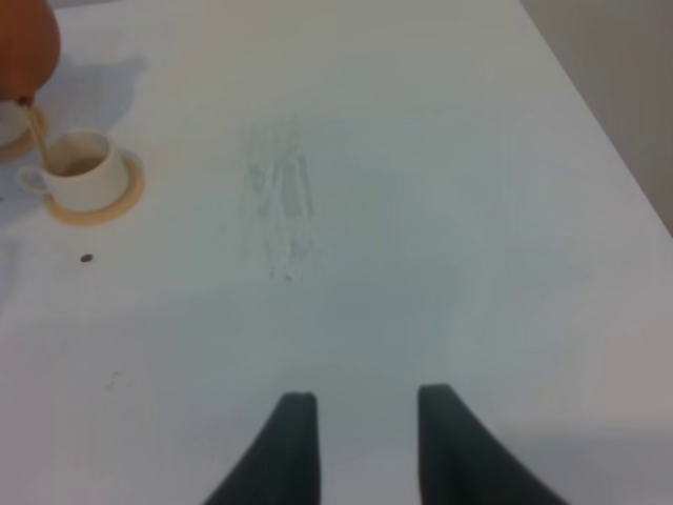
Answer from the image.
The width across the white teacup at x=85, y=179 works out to two inches.
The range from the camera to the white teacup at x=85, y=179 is seventeen inches.
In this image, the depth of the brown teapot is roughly sixteen inches.
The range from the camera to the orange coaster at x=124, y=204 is nineteen inches.
